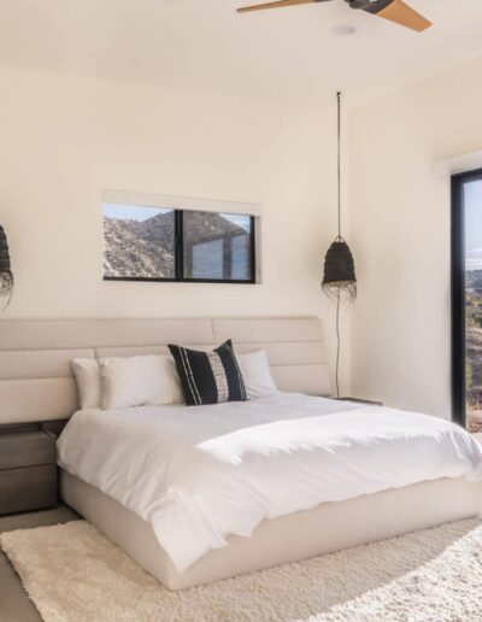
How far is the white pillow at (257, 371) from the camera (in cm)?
460.9
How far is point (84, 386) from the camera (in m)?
4.250
